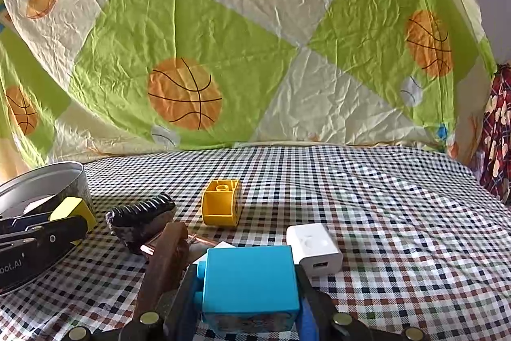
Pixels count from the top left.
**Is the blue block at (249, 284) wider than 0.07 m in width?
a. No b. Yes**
a. No

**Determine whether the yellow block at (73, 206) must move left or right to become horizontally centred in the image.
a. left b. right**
b. right

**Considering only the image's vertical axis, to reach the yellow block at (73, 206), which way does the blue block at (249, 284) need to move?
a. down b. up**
b. up

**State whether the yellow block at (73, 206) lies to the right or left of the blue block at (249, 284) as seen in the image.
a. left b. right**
a. left

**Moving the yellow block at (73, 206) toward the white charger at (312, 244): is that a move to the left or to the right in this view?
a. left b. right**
b. right

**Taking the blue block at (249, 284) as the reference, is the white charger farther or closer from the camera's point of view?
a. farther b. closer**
a. farther

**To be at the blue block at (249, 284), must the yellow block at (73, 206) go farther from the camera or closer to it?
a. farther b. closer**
b. closer

